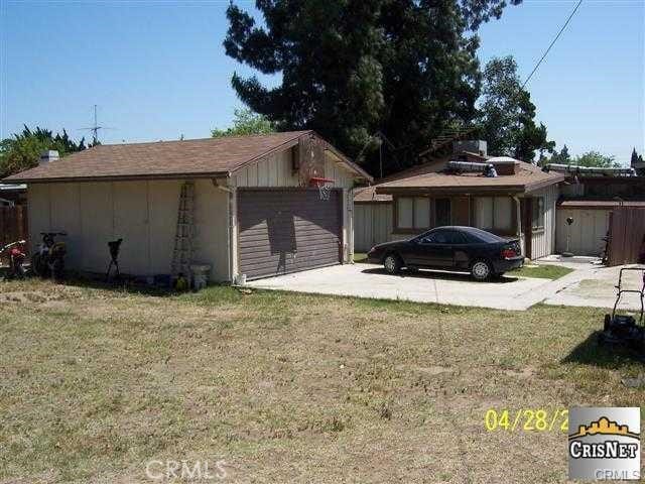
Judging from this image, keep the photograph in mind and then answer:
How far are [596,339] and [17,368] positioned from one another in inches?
307

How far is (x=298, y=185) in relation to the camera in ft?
57.7

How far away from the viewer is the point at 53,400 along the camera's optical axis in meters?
7.06

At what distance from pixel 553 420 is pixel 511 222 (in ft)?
49.4

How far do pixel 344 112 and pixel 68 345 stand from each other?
789 inches

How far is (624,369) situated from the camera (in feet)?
26.2

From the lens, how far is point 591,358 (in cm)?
857

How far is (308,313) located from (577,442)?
7086 millimetres

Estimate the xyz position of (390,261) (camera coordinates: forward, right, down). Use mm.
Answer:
(17922, 1807, 522)

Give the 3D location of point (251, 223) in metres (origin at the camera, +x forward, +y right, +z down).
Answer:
(16.17, -1.70, -0.45)

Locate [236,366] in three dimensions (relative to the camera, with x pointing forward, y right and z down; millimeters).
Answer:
(8531, -1090, 1574)

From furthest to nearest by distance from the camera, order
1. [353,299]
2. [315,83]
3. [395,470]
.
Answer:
[315,83] > [353,299] > [395,470]

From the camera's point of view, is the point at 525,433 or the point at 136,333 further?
the point at 136,333

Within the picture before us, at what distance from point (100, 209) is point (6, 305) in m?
4.85

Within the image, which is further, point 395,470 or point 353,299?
point 353,299

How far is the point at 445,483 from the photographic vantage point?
5.07 m

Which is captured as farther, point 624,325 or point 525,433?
point 624,325

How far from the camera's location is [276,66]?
99.9ft

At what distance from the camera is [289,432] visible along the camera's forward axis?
20.2 feet

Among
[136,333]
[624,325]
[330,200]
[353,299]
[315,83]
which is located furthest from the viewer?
[315,83]

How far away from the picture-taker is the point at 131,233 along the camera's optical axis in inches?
669

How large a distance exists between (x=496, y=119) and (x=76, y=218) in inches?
1140

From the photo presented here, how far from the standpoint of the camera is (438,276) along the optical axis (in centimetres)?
1727
